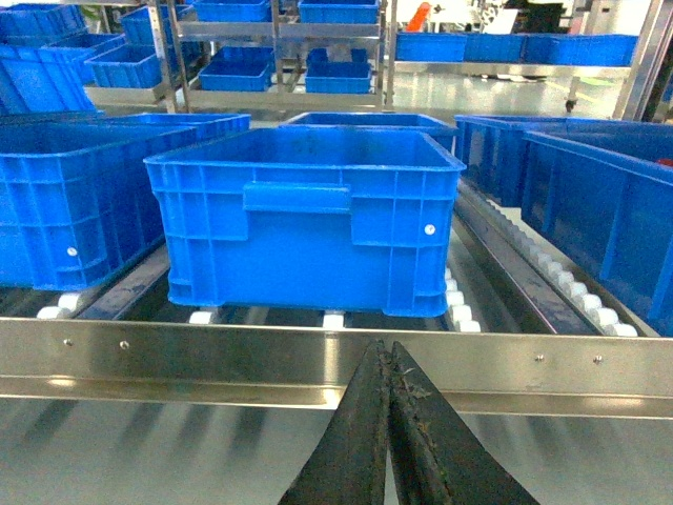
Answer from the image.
Q1. Report the depth value at point column 391, row 144. Answer in inches. Roughly is fine.
A1. 32 inches

Q2. Depth reading at point column 583, row 341, in inches? Roughly is fine.
A2. 16 inches

Q3. Camera-to-point column 305, row 199 range, in inches? Roughly is fine.
A3. 16 inches

Q4. How far is point column 583, row 341 from point column 391, row 144, in inches? Roughly is fine.
A4. 20 inches

Q5. Find the distance between point column 348, row 250 and the camera. Answer in inches. Roughly is fine.
A5. 17 inches

Q6. How far is point column 351, row 254 from me, looking through this camera, in inches? Roughly is fine.
A6. 17 inches

